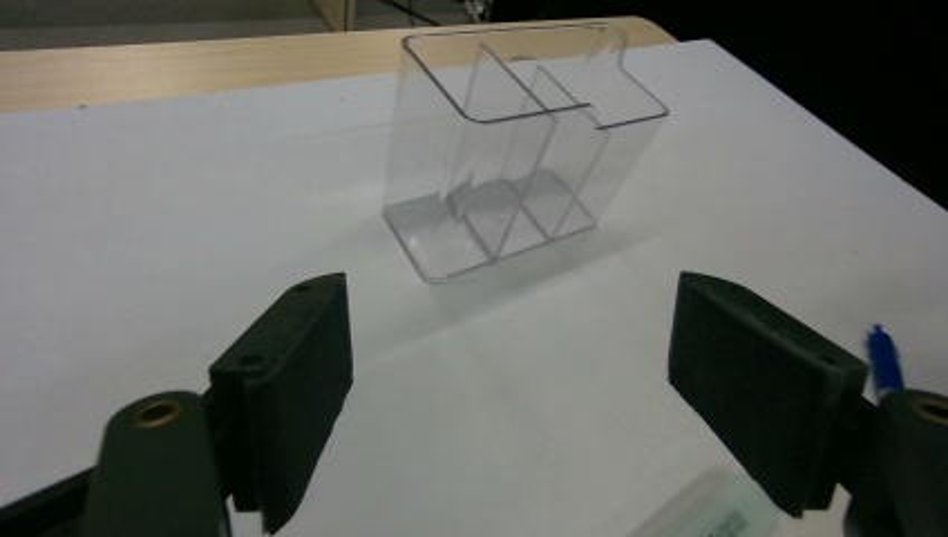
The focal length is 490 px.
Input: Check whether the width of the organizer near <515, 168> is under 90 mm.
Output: no
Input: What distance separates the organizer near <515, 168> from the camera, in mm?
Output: 212 mm
